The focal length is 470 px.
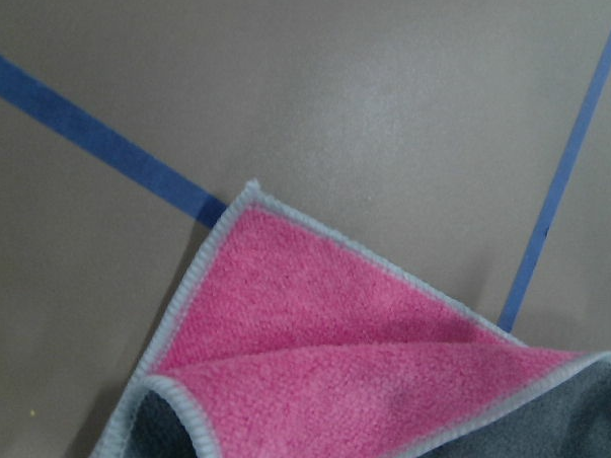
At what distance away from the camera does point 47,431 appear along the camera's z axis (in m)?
0.140

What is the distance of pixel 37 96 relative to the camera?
0.458 feet

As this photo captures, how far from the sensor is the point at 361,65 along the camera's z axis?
0.189 metres

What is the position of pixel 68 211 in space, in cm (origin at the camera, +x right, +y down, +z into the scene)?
(-7.2, -0.5, 14.3)

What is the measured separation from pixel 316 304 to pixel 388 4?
0.126 metres

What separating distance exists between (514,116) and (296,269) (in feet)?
0.446

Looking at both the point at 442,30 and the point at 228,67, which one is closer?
the point at 228,67

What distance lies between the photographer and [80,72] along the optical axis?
145 millimetres

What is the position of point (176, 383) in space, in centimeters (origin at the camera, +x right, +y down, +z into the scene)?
(-3.7, 4.5, 13.6)

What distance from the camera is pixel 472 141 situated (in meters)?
0.215

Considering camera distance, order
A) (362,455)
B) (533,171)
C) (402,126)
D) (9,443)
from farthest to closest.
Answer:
(533,171) → (402,126) → (362,455) → (9,443)

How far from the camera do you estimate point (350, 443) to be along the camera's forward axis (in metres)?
0.160

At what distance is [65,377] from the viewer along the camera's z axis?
0.467ft

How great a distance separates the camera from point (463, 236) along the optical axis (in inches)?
8.35

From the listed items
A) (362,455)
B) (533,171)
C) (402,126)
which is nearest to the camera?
(362,455)

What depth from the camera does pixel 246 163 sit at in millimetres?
168

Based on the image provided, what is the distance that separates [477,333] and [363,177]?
0.294ft

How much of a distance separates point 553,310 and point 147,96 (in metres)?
0.214

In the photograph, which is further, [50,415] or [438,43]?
[438,43]

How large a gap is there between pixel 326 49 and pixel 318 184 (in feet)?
0.173

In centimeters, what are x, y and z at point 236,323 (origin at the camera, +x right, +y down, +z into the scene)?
(-2.4, 3.3, 16.2)

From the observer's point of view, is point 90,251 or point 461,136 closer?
point 90,251

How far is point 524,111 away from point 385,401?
0.156 meters
